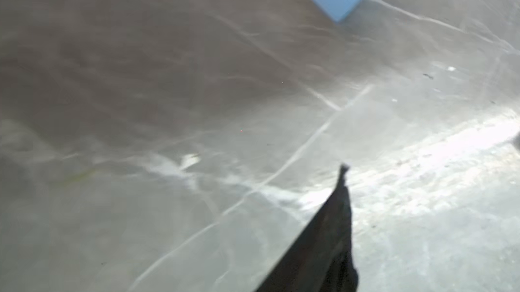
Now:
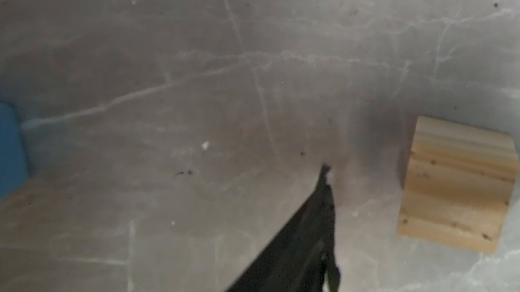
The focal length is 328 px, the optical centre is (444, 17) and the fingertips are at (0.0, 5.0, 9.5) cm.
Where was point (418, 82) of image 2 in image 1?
out of view
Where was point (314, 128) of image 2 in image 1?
[507, 93]
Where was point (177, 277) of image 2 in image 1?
[362, 137]
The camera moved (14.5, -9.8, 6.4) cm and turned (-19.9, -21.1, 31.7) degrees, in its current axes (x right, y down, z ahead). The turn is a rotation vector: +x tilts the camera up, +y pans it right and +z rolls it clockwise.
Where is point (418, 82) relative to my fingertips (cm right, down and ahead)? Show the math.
In image 1: out of view, so can't triangulate
Depth ~ 9.9 cm
Right of the camera = (x - centre x) * depth / focal length = (418 - 444) * 9.9 / 328 = -0.8 cm
Down from the camera = (y - centre y) * depth / focal length = (82 - 17) * 9.9 / 328 = 2.0 cm
Offset = (right, down, depth) - fingertips = (-0.8, 2.0, 9.9) - (0.0, 5.0, 9.5) = (-0.8, -3.0, 0.4) cm
Between the fingers? no
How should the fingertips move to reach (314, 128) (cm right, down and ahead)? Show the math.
In image 1: (507, 93)
Lens distortion: small
Without the rotation = (507, 93) rotated by (19.9, 21.1, -31.7) degrees = (648, -104)
Disparity in x = 648 - 314 = 334 px
Pixels from centre = 648 - 444 = 204 px
Depth = (focal length * move right - pixels from centre * move ahead) / disparity = (328 * 14.5 - 204 * 6.4) / 334 = (4756 - 1305.6) / 334 = 3450.4 / 334 = 10.3 cm
Right of the camera ~ -4.1 cm
Down from the camera ~ 3.3 cm
Offset = (right, down, depth) - fingertips = (-4.1, 3.3, 10.3) - (0.0, 5.0, 9.5) = (-4.1, -1.7, 0.8) cm
Between the fingers? maybe
